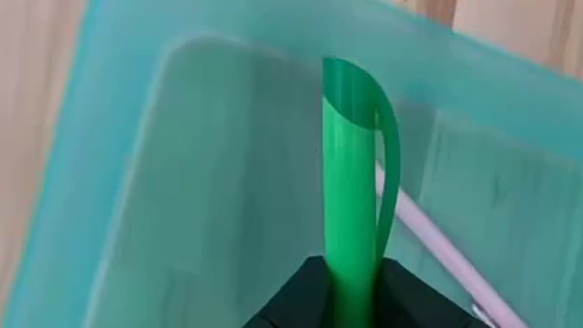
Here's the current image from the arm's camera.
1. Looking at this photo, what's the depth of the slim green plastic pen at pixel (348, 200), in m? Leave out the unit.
0.092
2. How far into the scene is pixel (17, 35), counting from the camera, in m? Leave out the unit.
0.176
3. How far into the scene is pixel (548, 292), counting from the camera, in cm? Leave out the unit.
20.8
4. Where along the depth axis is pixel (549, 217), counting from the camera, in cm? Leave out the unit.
20.8
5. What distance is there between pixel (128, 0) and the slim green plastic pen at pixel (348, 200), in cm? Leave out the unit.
13.4
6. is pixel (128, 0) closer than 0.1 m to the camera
No.
